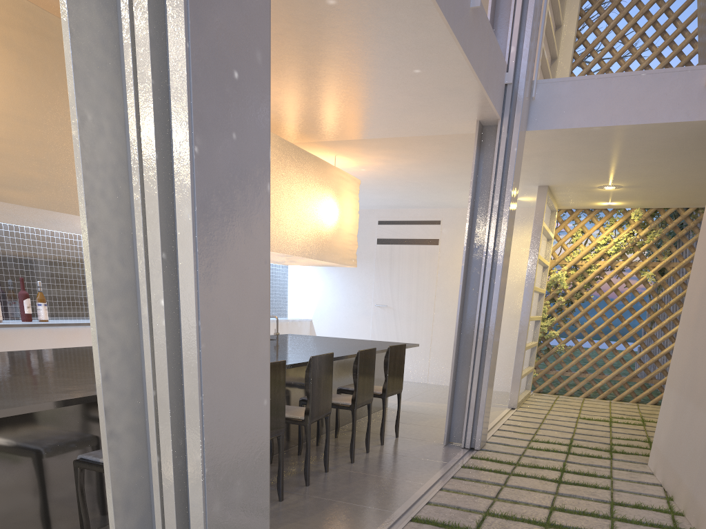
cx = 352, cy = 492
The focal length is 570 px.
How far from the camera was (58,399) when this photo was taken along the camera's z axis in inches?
42.8

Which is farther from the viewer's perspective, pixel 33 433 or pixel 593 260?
pixel 593 260

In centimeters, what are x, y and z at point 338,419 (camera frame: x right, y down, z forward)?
(-6, -32, 248)

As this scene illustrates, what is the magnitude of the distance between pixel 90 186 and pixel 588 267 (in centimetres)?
401

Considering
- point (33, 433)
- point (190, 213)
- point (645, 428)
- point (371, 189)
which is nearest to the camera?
point (190, 213)

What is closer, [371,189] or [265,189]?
[265,189]

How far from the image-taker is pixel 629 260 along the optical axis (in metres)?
3.76

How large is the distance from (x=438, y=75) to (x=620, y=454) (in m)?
1.62

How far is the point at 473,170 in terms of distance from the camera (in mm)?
2125

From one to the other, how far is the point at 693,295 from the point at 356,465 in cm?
134

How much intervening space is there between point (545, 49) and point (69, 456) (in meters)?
3.31

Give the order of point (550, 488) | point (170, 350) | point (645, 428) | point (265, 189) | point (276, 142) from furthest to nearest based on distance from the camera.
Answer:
point (645, 428) → point (276, 142) → point (550, 488) → point (265, 189) → point (170, 350)

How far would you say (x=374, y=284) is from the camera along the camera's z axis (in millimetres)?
4335

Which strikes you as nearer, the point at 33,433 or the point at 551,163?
the point at 33,433

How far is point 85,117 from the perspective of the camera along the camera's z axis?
2.01 ft

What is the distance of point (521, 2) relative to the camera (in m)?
1.92

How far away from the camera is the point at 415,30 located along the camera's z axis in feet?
4.66

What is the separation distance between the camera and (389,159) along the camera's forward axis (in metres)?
2.71

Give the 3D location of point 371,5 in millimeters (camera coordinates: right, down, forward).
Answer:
(42, -1125, 1308)

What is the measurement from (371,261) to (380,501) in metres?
3.12

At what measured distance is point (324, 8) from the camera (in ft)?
4.38

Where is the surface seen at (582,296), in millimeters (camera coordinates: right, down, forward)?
(1592, -1361, 3939)

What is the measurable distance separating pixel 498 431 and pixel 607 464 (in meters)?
0.63
